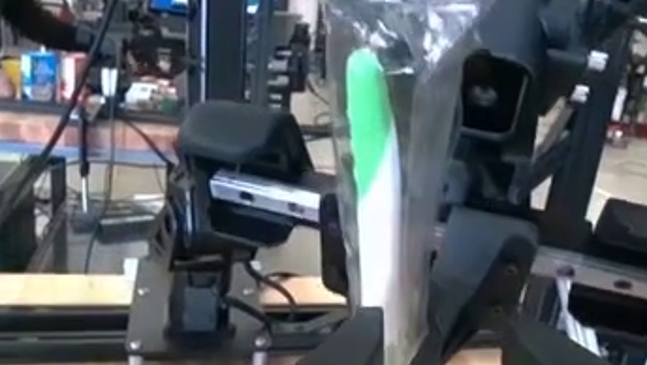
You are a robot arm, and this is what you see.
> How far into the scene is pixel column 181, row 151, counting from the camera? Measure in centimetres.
22.7 centimetres.
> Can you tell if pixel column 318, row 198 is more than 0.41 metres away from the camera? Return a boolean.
False
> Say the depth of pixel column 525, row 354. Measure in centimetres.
8.5 centimetres.
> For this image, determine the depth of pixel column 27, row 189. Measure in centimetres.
225.0 centimetres.
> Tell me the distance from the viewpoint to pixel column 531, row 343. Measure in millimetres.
85 millimetres.
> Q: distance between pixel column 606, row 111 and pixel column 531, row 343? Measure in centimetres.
55.5 centimetres.
